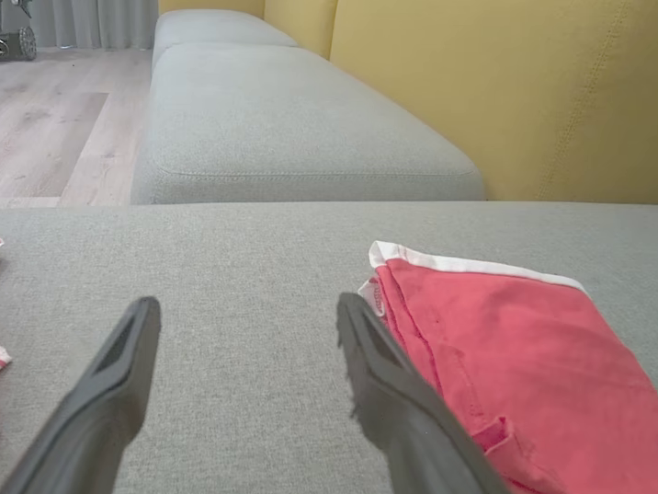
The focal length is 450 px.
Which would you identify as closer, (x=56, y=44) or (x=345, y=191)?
(x=345, y=191)

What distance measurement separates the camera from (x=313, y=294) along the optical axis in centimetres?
34.1

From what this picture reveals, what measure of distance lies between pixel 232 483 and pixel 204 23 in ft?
7.177

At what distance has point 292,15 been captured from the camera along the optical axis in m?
2.039

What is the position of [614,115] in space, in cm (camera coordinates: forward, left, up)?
(71.7, -40.1, 18.6)

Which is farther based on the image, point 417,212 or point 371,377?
point 417,212

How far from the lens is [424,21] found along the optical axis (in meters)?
1.056

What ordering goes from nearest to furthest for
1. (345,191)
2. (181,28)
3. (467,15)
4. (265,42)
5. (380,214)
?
(380,214)
(345,191)
(467,15)
(265,42)
(181,28)

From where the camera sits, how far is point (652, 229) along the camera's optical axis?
0.554m

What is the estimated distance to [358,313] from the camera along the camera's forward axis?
10.0 cm

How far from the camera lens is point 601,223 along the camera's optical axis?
548 millimetres

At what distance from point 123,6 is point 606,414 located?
3.910 meters

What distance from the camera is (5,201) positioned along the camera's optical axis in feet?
3.709

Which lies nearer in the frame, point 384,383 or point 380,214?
point 384,383

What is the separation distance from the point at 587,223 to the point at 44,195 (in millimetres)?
1288

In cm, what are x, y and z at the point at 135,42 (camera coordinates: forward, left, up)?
(335.4, 150.0, 160.8)

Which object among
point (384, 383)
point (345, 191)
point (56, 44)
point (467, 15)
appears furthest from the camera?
point (56, 44)

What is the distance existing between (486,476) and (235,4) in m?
3.028

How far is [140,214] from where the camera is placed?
437 millimetres

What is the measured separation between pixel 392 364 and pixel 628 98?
773 millimetres

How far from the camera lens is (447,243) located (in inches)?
17.40

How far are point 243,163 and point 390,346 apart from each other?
608mm

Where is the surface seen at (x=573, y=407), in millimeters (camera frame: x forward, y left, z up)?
(231, -116, -77)
